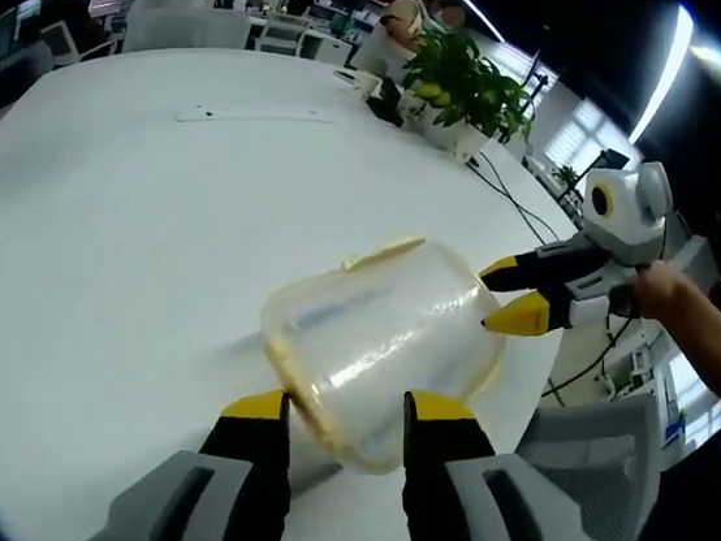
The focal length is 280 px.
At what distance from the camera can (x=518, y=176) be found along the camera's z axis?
1.074 meters

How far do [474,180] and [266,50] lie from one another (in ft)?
9.342

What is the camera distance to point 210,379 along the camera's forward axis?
0.489ft

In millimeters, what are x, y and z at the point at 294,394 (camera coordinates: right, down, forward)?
(-28, 55, 110)

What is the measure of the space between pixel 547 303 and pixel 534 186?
4.529 ft

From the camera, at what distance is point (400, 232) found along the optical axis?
339mm

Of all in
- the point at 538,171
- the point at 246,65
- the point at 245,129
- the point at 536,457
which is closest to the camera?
the point at 536,457

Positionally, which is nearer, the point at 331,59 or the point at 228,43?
the point at 228,43

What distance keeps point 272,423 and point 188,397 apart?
0.099 m

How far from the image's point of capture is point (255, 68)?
53.6 cm

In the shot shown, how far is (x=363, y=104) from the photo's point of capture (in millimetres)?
637

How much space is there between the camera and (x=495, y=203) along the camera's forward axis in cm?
61.0

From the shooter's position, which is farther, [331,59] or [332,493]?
[331,59]

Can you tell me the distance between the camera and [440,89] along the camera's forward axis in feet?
1.709

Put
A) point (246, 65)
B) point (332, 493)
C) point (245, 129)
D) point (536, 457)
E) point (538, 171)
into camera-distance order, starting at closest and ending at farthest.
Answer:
point (332, 493)
point (536, 457)
point (245, 129)
point (246, 65)
point (538, 171)

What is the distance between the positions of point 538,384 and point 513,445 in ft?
0.364

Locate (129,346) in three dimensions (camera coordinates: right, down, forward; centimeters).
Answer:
(-15.3, 5.2, 13.0)

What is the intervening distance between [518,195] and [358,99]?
60.9 cm

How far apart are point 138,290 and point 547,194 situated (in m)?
1.778

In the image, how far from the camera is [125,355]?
125mm

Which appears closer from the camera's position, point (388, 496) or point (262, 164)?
point (388, 496)

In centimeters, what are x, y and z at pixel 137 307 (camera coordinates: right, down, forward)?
(-15.8, 2.7, 14.7)

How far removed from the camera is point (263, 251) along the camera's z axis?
229 millimetres
